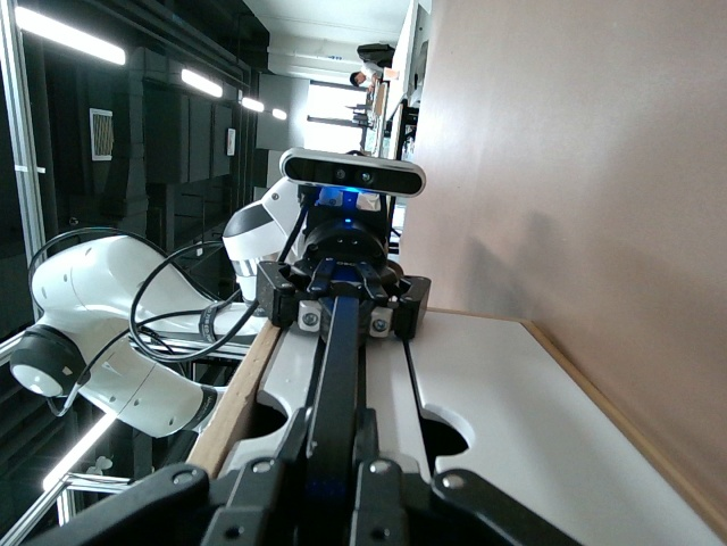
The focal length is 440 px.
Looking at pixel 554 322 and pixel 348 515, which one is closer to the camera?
pixel 348 515

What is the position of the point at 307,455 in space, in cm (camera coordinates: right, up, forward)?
(-1.7, -5.2, 12.7)

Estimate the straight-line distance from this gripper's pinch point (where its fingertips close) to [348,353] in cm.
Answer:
3.3

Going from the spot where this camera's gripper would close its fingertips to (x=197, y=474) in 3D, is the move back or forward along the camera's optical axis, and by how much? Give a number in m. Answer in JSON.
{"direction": "back", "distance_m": 0.052}

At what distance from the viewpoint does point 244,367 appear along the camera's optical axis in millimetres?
227

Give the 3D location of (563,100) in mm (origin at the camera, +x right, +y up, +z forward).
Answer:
(159, 140, 350)

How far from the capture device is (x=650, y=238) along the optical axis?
0.753 ft

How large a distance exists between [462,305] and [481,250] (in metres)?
0.085

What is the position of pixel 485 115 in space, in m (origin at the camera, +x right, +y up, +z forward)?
(0.157, 0.210, 0.577)

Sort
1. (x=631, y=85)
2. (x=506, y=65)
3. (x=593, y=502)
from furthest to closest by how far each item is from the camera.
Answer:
(x=506, y=65), (x=631, y=85), (x=593, y=502)

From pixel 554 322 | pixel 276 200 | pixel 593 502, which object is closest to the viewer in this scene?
pixel 593 502

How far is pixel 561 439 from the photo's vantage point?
0.654 ft

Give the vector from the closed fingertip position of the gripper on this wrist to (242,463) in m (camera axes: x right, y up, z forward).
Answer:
(-0.035, -0.010, -0.003)

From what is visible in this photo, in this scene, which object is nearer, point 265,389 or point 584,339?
point 265,389

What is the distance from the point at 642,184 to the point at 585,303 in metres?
0.082

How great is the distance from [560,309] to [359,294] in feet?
0.510

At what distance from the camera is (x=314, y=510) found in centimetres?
11.7

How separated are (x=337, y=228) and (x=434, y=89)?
0.881 m

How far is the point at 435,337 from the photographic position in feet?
0.978

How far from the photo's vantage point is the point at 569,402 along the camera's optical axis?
0.233m

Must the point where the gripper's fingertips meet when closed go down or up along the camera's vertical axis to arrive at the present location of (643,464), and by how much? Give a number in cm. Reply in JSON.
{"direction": "down", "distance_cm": 2.2}

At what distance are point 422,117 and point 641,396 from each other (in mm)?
1121

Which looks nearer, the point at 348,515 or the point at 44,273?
the point at 348,515

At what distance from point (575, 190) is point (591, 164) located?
0.075 ft

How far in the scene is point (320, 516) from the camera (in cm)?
11.6

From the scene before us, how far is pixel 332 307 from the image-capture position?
24.8 centimetres

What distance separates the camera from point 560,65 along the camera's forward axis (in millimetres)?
362
